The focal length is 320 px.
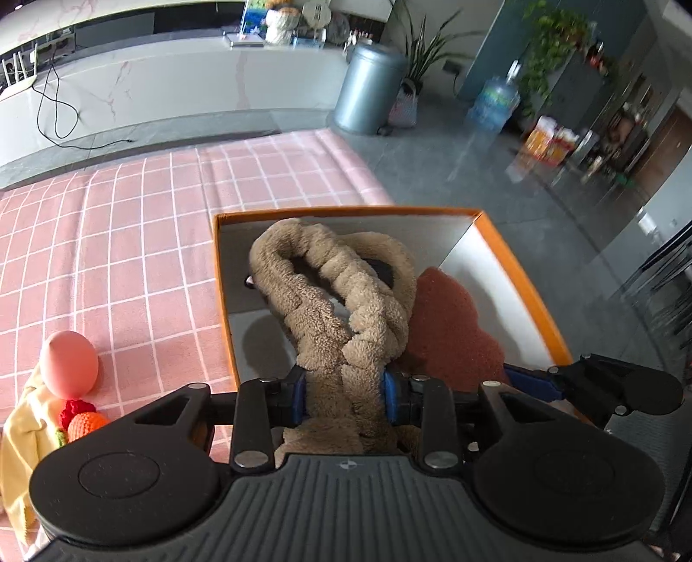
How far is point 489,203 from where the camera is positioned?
133.8 cm

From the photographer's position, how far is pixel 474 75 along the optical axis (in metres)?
1.777

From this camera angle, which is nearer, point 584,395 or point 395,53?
point 584,395

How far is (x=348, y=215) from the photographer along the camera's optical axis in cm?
20.0

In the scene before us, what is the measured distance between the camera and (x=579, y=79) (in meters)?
1.647

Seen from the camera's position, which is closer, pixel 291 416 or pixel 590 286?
pixel 291 416

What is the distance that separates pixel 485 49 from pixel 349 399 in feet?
7.925

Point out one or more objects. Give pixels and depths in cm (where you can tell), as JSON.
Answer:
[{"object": "pink egg-shaped toy", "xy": [69, 364]}, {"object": "yellow cloth", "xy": [20, 454]}, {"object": "orange-rimmed white cardboard box", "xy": [519, 277], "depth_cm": 23.1}, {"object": "grey bin", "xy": [370, 89], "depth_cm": 117.2}, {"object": "small orange crocheted toy", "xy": [87, 425], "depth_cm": 14.2}]

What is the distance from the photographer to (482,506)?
0.048 metres

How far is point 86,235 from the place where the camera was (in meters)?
0.252

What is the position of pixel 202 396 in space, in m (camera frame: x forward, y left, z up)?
(0.084, 0.043, -0.031)

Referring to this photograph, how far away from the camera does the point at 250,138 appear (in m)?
1.137

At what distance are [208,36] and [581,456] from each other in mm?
1651

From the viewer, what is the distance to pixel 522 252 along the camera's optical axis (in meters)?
1.202

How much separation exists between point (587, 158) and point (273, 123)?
11.042ft

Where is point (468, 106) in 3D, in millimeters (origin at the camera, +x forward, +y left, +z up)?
(2011, -892, 1361)

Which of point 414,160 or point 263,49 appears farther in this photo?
point 414,160

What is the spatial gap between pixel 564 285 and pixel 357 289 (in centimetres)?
141.1
